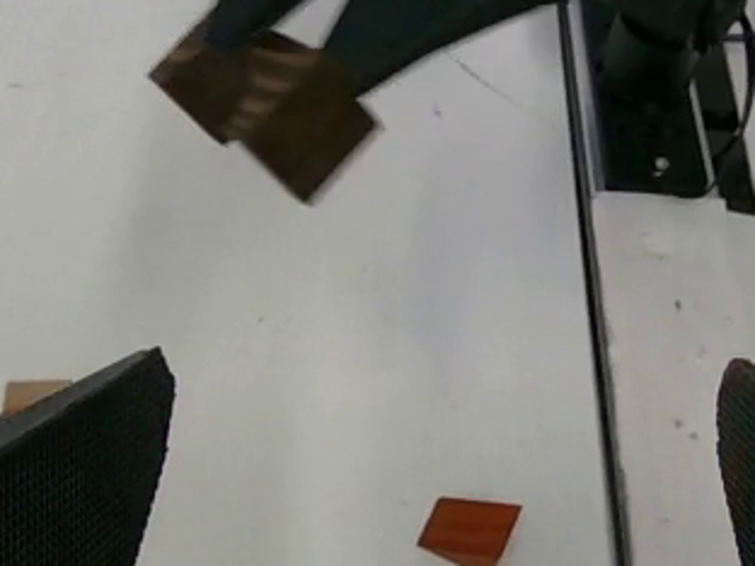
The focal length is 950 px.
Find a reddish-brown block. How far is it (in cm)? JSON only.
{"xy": [465, 533], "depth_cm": 49.9}
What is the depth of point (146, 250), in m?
0.568
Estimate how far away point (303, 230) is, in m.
0.589
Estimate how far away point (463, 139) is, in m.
0.642
